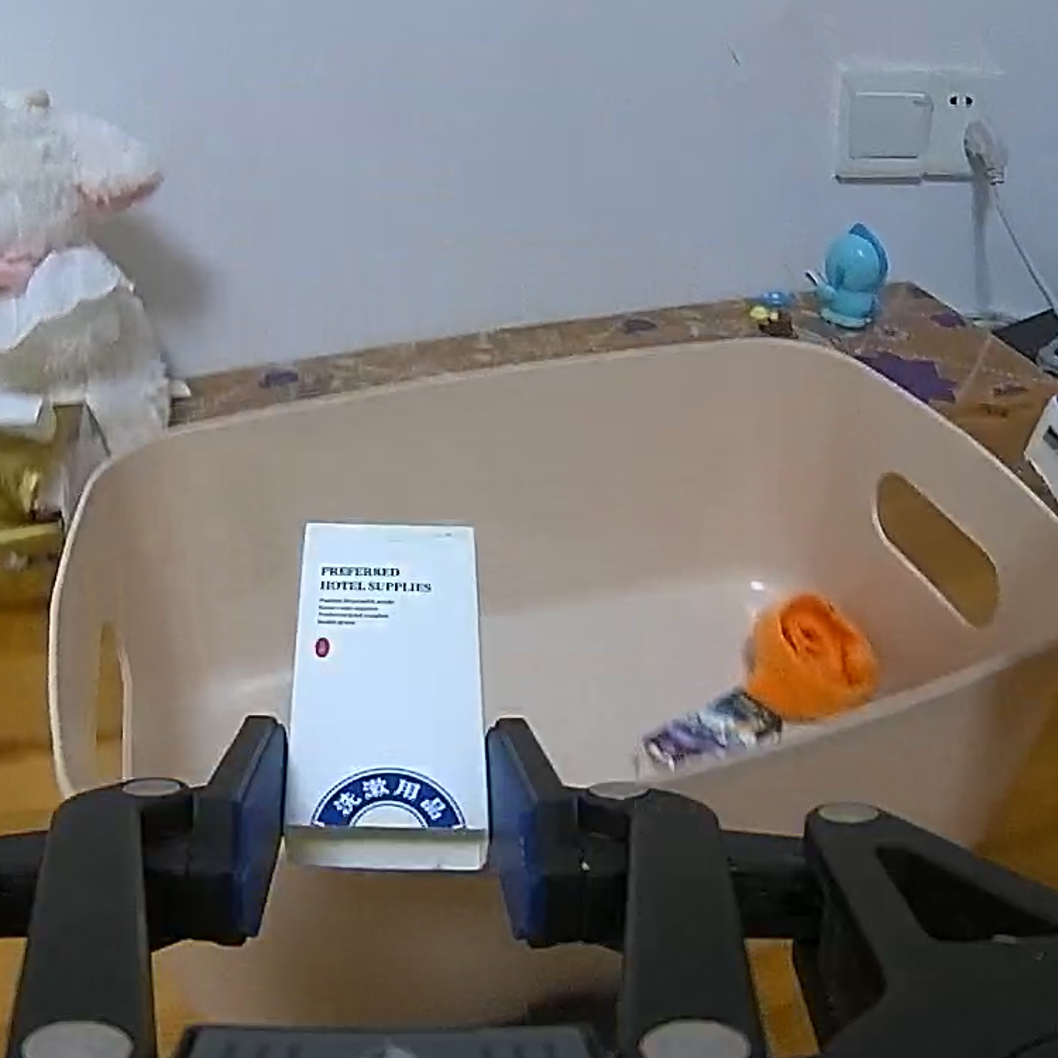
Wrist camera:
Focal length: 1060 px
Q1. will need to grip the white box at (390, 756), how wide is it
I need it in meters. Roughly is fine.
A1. about 0.03 m

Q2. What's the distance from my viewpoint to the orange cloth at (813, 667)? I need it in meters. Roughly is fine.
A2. about 0.37 m

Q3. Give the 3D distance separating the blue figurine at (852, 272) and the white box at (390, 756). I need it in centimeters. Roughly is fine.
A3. about 64 cm

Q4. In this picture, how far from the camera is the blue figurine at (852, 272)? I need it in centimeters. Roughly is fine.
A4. about 67 cm

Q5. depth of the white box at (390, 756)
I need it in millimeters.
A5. about 148 mm

